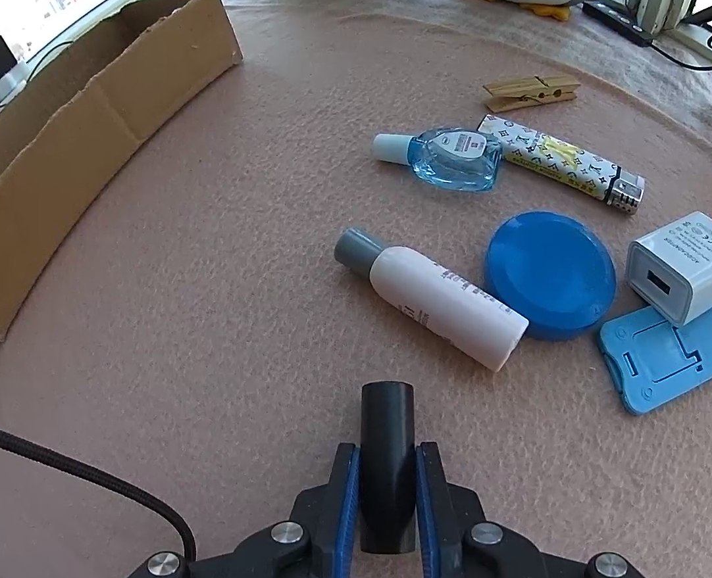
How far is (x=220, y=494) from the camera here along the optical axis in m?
0.12

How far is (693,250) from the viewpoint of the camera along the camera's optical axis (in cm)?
11.2

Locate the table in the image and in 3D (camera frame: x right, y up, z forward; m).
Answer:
(253, 157), at (-0.053, 0.069, 0.200)

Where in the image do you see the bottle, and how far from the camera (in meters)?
(431, 305), 0.129 meters

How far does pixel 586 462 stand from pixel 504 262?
0.07 meters

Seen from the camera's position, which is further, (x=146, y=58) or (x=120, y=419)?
(x=146, y=58)

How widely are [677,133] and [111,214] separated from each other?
335mm

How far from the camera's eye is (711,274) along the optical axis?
0.10 metres

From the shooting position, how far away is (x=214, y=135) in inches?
8.53

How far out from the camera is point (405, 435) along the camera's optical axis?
0.11 meters

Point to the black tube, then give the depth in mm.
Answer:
[386, 473], 107 mm

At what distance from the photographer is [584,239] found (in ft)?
0.44

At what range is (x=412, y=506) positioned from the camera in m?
0.10

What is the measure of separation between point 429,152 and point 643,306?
10.8cm

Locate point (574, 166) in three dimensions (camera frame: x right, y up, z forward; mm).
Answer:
(94, 58, 156)

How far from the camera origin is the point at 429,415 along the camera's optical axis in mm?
128

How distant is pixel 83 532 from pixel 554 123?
0.30 m

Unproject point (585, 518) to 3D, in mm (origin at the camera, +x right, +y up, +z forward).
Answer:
(75, -73, 102)

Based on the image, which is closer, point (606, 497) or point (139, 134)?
point (606, 497)
